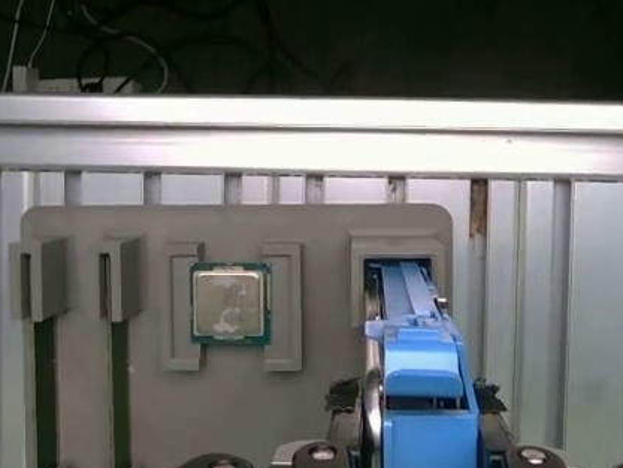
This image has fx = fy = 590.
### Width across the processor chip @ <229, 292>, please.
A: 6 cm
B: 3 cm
B

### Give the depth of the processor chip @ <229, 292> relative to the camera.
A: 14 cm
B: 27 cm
B

